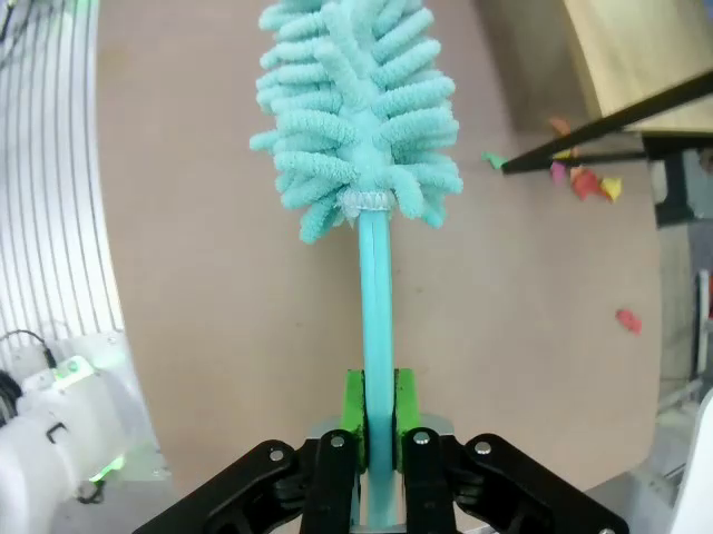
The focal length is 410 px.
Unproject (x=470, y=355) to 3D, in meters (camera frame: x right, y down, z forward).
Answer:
(0.114, 0.071, 0.361)

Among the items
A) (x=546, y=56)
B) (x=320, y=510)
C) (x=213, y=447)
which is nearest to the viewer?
(x=320, y=510)

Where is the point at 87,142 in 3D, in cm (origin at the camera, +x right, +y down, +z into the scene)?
(-34.9, -18.3, 44.7)

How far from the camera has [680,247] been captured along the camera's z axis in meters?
1.072

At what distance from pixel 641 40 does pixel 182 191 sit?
40.1 cm

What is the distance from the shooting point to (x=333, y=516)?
7.8cm

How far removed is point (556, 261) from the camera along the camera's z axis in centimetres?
34.6

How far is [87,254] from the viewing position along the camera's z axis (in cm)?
46.5

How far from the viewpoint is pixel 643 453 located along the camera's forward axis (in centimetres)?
35.6

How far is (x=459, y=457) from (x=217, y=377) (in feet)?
1.081

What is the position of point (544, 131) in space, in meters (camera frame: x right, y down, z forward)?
(0.185, -0.138, 0.335)

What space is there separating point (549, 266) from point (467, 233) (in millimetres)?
87

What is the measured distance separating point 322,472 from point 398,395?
42mm

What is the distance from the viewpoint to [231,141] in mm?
359

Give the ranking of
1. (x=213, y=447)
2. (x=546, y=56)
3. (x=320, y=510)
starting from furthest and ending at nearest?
(x=213, y=447), (x=546, y=56), (x=320, y=510)

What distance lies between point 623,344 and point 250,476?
0.401m

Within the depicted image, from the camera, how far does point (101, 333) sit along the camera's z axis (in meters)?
0.477

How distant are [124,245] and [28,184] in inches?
10.27

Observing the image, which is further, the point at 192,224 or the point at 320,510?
the point at 192,224

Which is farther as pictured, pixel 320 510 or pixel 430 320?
pixel 430 320

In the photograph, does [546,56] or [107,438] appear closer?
[546,56]

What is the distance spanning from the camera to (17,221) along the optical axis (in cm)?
45.9

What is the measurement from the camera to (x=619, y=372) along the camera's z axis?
0.350m
